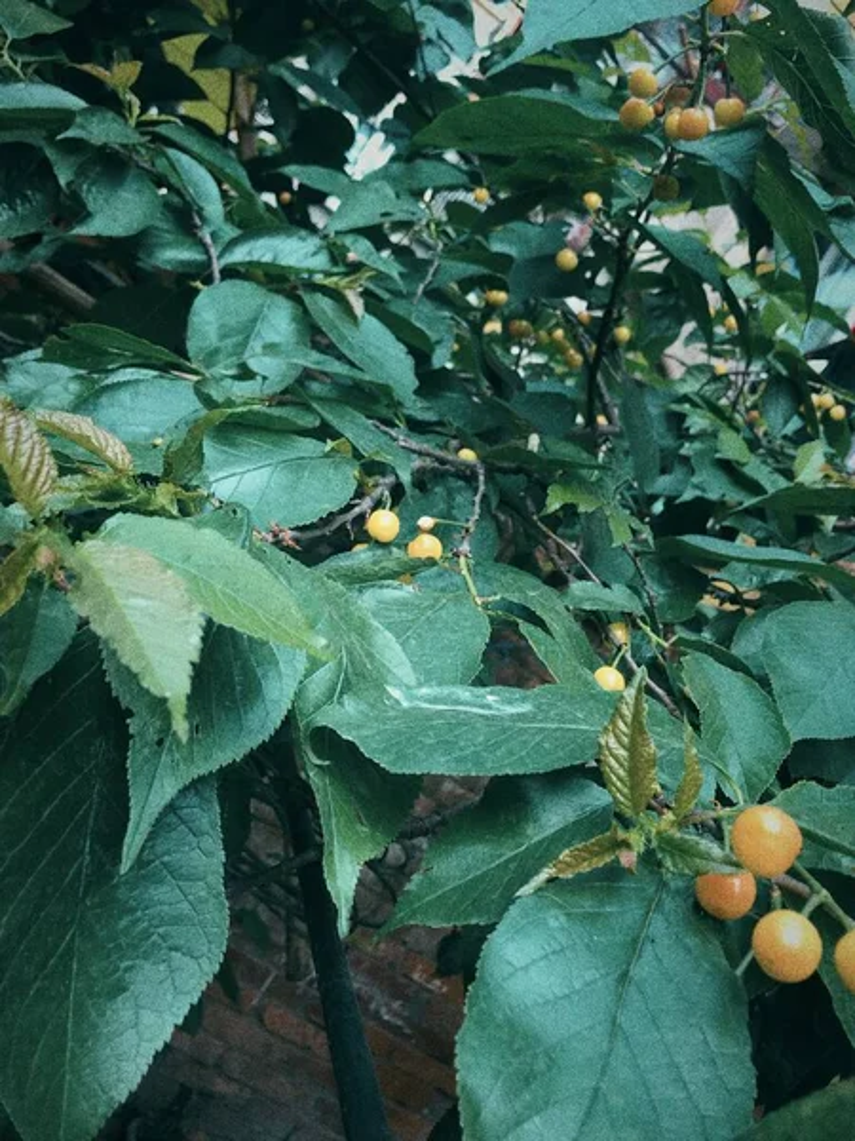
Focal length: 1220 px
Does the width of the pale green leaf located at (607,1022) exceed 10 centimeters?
Nope.
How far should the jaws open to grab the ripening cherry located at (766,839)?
1.6 centimeters.
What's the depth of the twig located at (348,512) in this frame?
47.6 centimeters.
